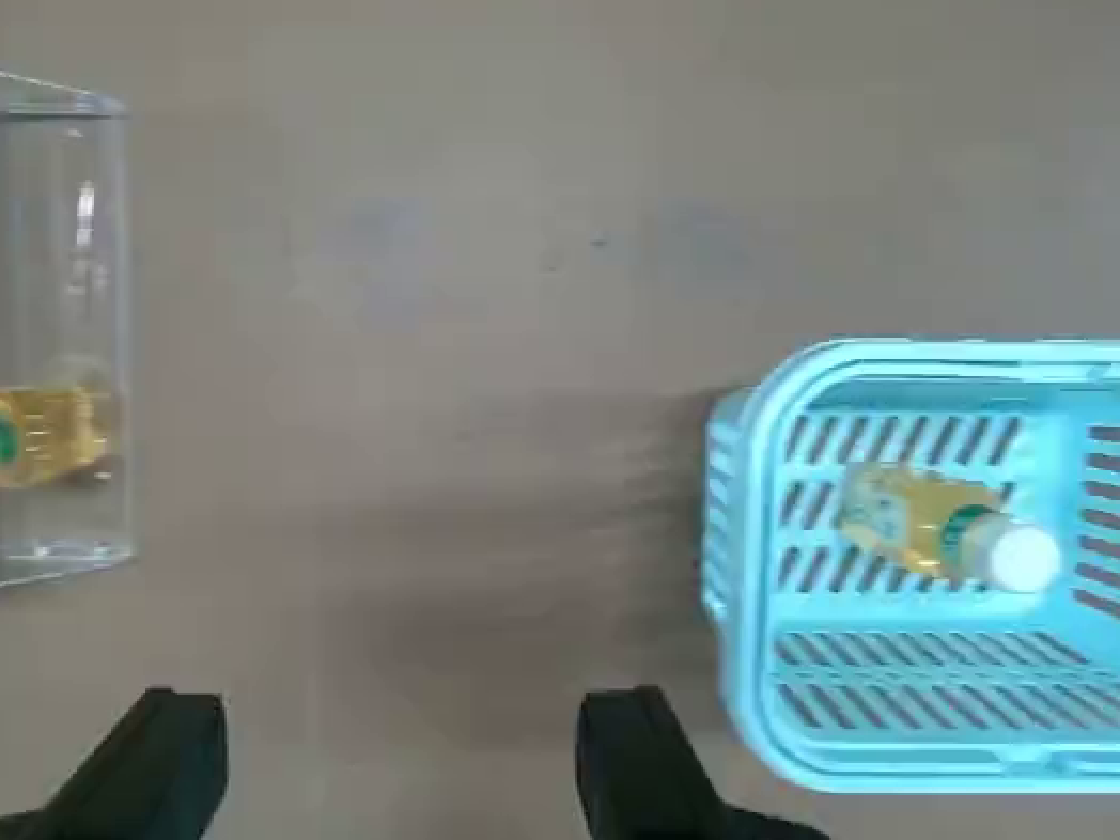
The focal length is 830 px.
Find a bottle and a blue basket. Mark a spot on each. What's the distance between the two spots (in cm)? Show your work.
Bottle: pixel (939, 526), depth ≈ 47.8 cm
Blue basket: pixel (873, 676), depth ≈ 51.8 cm
Difference in the image plane ≈ 10.0 cm
Depth difference = 51.8 - 47.8 = 4.0 cm
Distance = √(difference in the image plane² + depth difference²) = √(10.0² + 4.0²) = 10.8 cm
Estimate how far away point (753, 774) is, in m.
0.616
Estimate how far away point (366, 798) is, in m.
0.614
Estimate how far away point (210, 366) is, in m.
0.573
